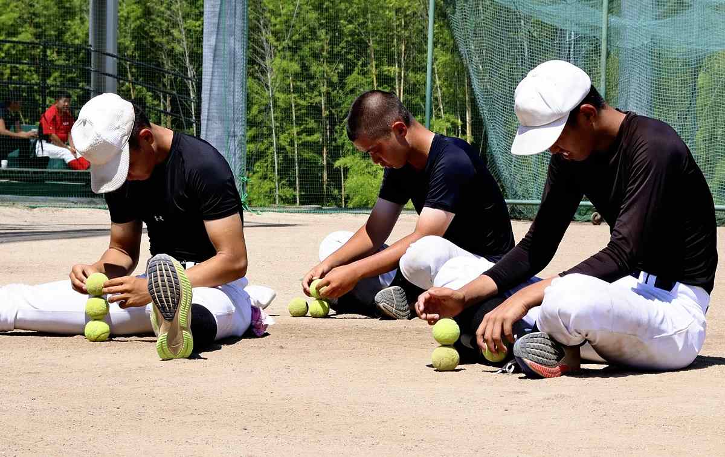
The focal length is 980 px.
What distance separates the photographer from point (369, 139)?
5027mm

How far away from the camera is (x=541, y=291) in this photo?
369 centimetres

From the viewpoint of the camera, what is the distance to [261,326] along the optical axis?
488cm

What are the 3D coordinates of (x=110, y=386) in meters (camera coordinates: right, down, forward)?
(-0.92, 0.58, 3.60)

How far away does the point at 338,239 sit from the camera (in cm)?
602

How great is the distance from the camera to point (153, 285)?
377cm

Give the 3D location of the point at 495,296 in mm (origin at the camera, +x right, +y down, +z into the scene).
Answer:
(546, 278, 4016)

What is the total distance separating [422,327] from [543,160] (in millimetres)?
8661

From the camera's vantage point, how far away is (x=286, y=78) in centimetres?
1619

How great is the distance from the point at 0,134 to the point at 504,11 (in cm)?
801

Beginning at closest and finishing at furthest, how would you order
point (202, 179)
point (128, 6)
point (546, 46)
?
point (202, 179), point (546, 46), point (128, 6)

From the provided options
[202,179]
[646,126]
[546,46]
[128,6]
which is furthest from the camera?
[128,6]

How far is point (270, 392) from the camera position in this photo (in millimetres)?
3514

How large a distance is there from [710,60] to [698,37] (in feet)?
1.14

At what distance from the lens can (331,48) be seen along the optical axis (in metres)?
16.0

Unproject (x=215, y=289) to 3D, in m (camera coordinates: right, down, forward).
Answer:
(-0.67, 0.28, 4.46)

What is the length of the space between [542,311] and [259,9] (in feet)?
45.3

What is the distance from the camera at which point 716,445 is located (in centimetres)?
272

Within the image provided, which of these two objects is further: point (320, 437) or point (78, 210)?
point (78, 210)

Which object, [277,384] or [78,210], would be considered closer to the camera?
[277,384]

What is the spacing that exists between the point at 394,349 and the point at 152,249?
128cm

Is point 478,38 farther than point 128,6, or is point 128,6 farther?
point 128,6

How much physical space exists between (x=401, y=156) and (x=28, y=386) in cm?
229
